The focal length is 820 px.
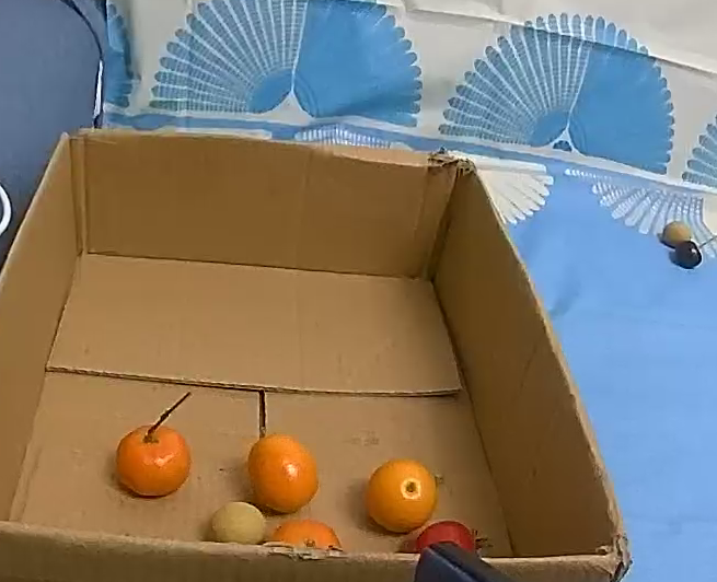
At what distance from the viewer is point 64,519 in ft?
1.27

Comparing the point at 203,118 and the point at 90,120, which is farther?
the point at 203,118

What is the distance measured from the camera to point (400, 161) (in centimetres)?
56.3

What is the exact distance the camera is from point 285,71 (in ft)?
2.63

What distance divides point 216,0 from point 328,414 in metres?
0.47

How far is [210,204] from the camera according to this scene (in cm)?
56.8

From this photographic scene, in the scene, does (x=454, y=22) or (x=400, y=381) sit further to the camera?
(x=454, y=22)

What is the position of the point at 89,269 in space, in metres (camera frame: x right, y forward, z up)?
(-0.191, 0.560, 0.016)

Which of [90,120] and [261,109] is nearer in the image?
[90,120]

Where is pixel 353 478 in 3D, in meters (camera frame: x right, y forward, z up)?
(-0.001, 0.452, -0.105)

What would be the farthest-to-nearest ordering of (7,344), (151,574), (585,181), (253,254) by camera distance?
(585,181)
(253,254)
(7,344)
(151,574)

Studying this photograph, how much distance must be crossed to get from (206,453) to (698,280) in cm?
51.7

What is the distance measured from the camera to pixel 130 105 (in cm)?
79.1

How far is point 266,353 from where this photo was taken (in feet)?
1.72

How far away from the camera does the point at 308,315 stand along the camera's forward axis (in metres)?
0.56

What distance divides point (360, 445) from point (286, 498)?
76 millimetres

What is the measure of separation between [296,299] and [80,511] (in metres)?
0.23

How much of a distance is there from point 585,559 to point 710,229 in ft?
2.03

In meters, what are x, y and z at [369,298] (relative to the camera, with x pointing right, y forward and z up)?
(0.008, 0.589, -0.005)

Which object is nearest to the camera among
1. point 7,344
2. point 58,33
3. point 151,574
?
point 151,574

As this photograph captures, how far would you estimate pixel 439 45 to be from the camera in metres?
0.80

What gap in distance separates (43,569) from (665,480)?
415mm

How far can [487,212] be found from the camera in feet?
1.73
